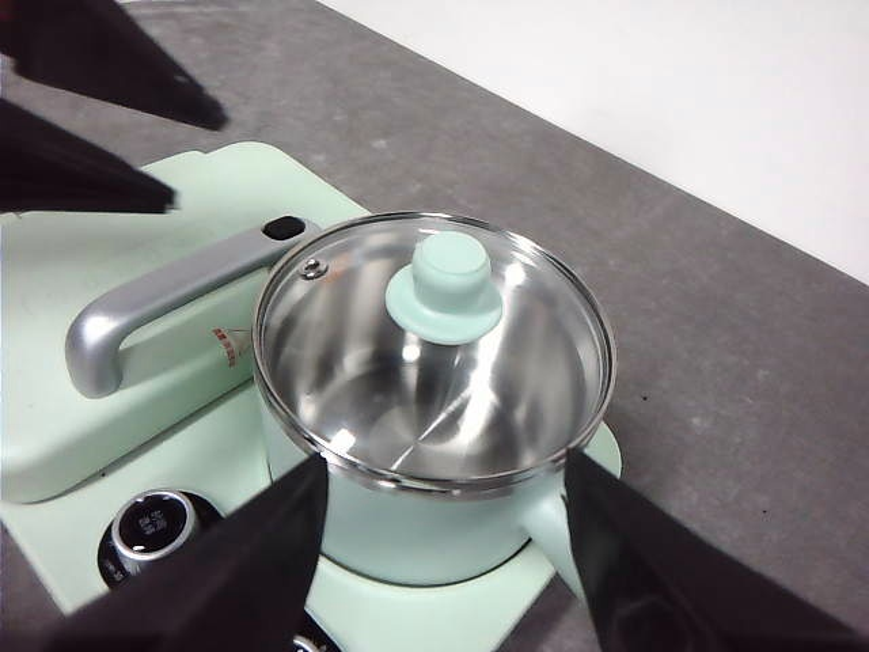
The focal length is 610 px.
sideways move needed to align with the chrome handle at x=143, y=299?
Options: 5 inches to the left | 5 inches to the right
Answer: 5 inches to the left
Along the approach axis only, how far from the fingertips to the chrome handle at x=143, y=299?
Options: 12 inches | 6 inches
Answer: 6 inches
